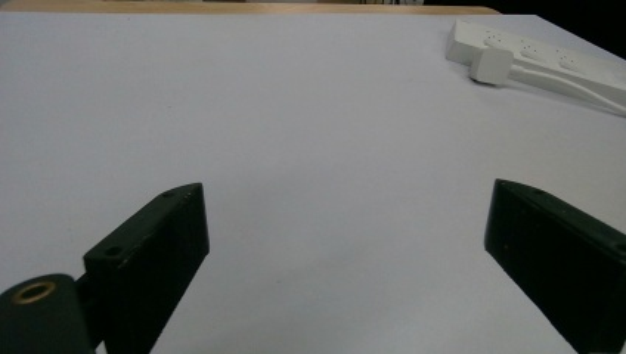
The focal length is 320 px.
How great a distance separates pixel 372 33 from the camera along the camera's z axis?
409mm

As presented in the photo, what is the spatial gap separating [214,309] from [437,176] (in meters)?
0.175

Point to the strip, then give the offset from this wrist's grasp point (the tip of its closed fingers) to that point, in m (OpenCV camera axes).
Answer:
[551,62], offset (0.269, -0.142, 0.258)

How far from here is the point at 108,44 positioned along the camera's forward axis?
0.293 meters

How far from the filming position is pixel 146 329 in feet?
0.223

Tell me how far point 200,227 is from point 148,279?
0.084ft

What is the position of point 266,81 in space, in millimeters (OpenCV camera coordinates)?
(-42, -87, 291)

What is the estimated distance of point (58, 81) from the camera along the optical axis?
245 mm

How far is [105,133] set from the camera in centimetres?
21.5

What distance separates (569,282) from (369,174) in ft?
0.525

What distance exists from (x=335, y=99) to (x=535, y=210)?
8.94 inches

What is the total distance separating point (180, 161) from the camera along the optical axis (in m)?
0.208

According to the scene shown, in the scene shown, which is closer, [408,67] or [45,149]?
[45,149]

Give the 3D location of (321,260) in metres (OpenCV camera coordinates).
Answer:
(0.004, 0.045, 0.174)

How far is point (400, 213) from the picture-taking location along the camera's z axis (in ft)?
0.677

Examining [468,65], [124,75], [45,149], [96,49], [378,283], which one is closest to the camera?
[378,283]

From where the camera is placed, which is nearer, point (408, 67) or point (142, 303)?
point (142, 303)

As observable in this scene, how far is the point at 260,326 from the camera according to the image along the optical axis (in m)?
0.146
